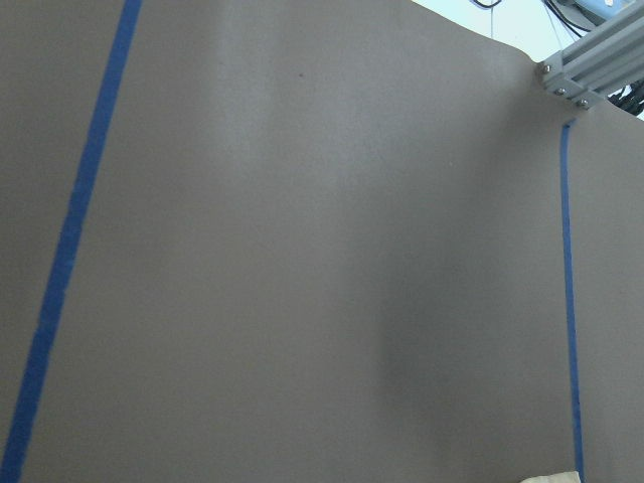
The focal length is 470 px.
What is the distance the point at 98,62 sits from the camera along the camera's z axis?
289 mm

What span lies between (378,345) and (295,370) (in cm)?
6.5

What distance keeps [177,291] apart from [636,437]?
418 mm

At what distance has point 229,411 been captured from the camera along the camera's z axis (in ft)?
0.91

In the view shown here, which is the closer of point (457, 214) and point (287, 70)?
point (287, 70)

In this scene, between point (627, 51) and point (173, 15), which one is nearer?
point (173, 15)

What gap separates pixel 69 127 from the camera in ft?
0.90

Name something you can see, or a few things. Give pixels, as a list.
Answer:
- shirt (552,477)

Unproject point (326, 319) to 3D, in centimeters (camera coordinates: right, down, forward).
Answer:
(0.3, 5.1, 31.6)

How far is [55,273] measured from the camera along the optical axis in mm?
255

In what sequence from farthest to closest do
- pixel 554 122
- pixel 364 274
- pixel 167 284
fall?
pixel 554 122 → pixel 364 274 → pixel 167 284

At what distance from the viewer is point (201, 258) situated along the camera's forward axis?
290 millimetres

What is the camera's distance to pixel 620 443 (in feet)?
1.33

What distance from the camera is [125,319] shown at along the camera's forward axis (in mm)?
264

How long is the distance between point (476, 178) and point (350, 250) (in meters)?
0.14

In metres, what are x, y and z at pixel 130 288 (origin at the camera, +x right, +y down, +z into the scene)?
(-0.110, 0.025, 0.269)

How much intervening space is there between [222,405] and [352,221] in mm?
153

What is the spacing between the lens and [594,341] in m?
0.42
